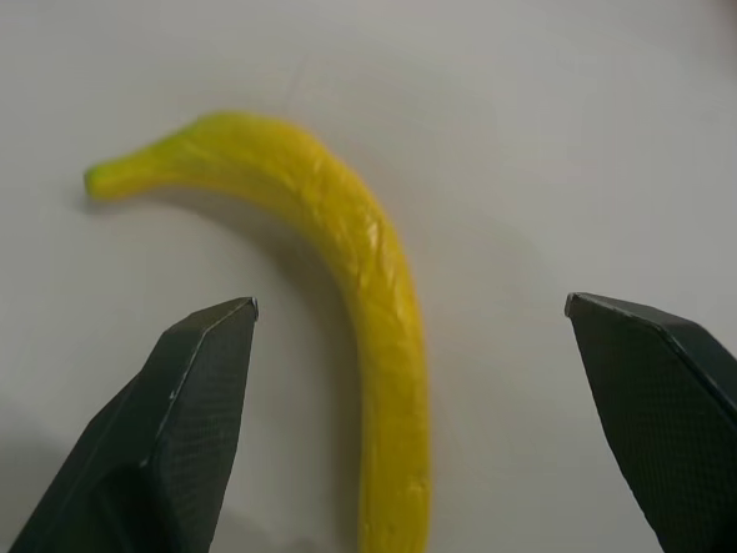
Query: Please tell me the depth of the banana at (375, 300) as seen from the camera. Tell me briefly.
Result: About 5.2 inches from the camera.
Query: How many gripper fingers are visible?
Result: Two gripper fingers are visible.
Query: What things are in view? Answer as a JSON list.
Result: ["yellow banana", "left gripper finger", "right gripper finger", "pale surface"]
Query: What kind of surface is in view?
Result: A plain, pale grey-white surface.
